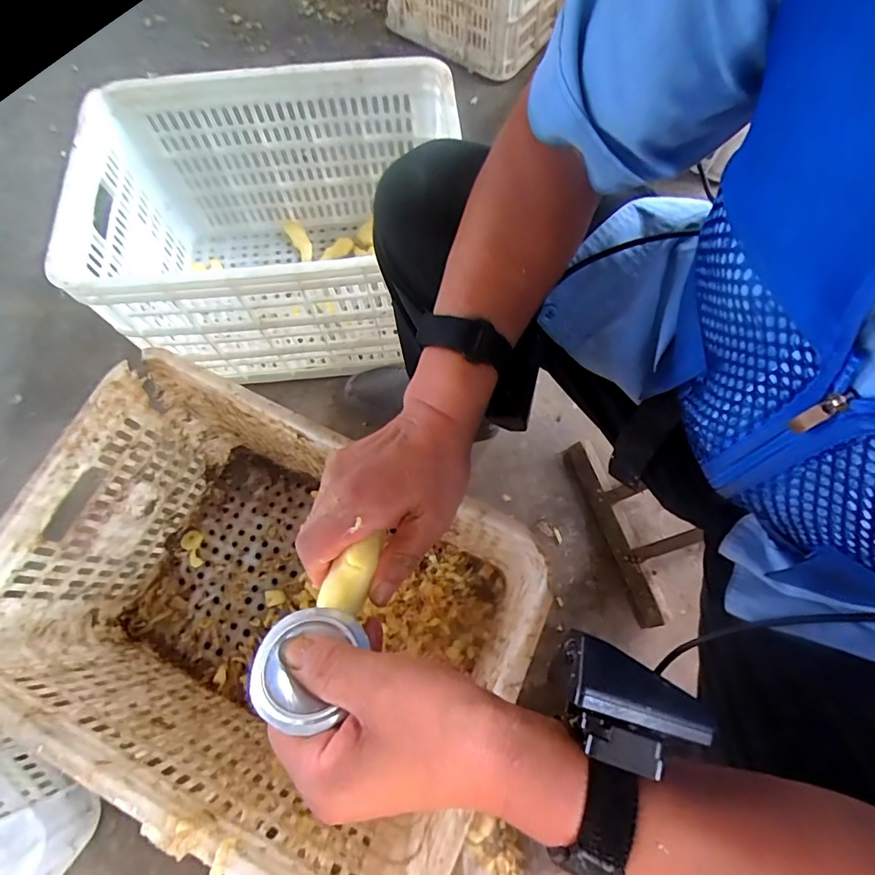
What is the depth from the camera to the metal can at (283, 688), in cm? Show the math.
Edge pixels: (333, 609), (287, 735)
Actual size parallel to the image plane ≈ 7.1 cm
Apparent size = sqrt((333 - 287)^2 + (735 - 609)^2) = 134 px
Focal length ≈ 480 px
Depth = focal length * actual size / apparent size = 480 * 7.1 / 134 = 25.4 cm
